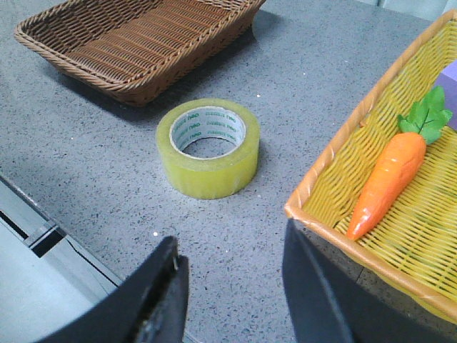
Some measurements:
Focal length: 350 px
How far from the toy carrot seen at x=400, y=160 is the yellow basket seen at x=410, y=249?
That's roughly 8.5 cm.

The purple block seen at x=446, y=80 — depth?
I'd estimate 38.5 cm.

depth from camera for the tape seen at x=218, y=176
Close to 34.8 cm.

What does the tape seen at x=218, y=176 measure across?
roughly 10.2 cm

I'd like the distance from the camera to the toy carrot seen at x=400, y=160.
Looks like 34.7 cm.

